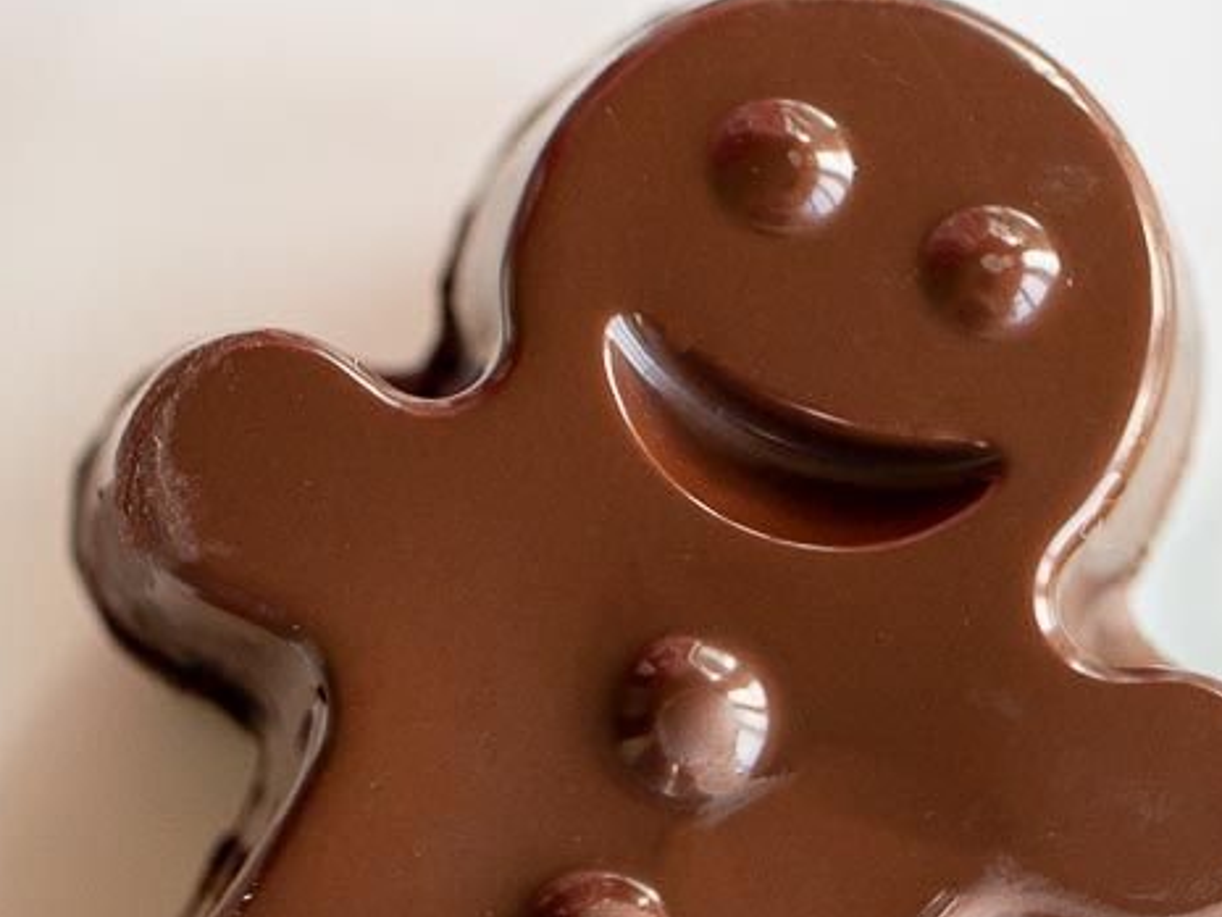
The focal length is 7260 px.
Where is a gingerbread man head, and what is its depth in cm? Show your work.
Pixel: (842, 277)
Edge pixels: (503, 172), (1173, 379)
Apparent size = √((1173 − 503)² + (379 − 172)²) = 701 px
Actual size ≈ 2.6 cm
Depth = focal length × actual size / apparent size = 7260 × 2.6 / 701 = 26.9 cm
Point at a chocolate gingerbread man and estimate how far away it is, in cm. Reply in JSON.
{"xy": [639, 863], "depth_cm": 26.5}
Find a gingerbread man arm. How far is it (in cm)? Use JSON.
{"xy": [1165, 847], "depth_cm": 26.6}
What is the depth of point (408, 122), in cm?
29.0
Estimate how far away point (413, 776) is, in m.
0.266
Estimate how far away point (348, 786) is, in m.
0.266
